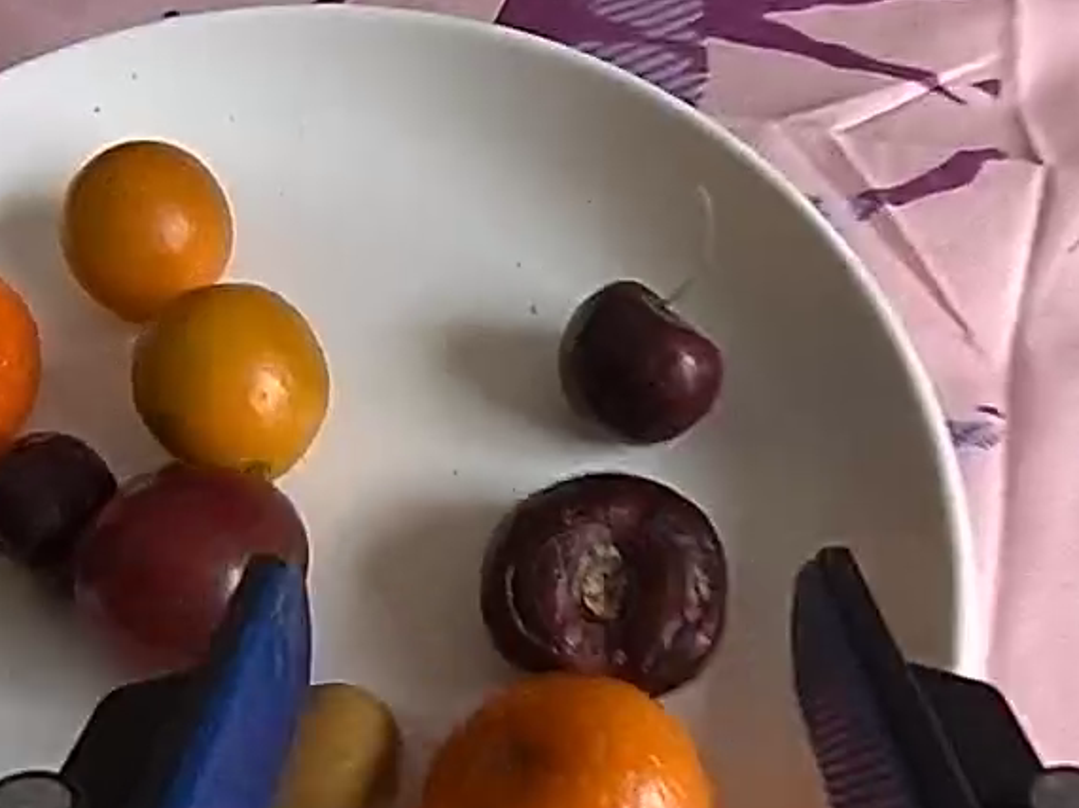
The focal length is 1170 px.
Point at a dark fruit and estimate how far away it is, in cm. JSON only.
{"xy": [610, 574], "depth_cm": 18.2}
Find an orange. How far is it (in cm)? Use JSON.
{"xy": [568, 805], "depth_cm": 14.3}
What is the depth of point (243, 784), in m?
0.09
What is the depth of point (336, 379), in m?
0.23
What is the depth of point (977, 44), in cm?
30.1
